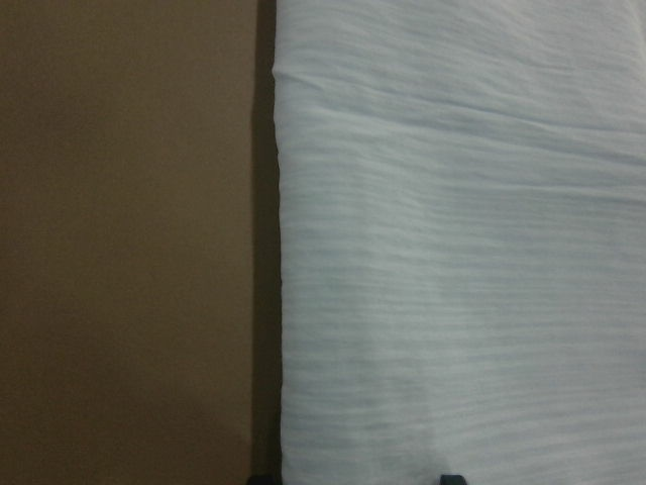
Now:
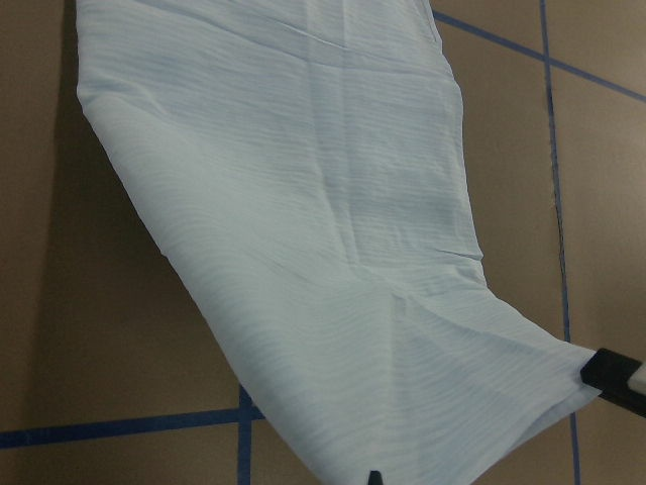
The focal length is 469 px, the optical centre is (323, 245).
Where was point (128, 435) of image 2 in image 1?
out of view
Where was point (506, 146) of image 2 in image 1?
out of view
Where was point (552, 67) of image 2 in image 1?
out of view
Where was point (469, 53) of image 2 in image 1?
out of view
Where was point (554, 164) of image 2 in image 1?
out of view
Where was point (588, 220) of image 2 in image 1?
out of view
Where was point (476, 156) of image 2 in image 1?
out of view
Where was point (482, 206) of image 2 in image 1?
out of view
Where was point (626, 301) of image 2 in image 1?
out of view
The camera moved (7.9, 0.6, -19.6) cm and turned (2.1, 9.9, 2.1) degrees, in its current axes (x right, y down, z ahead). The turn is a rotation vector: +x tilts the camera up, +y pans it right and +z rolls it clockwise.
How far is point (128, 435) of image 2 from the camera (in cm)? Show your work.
In image 1: out of view, so can't triangulate
Depth: about 30.9 cm
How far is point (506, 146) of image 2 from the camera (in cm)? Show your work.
In image 1: out of view, so can't triangulate
Depth: about 54.1 cm
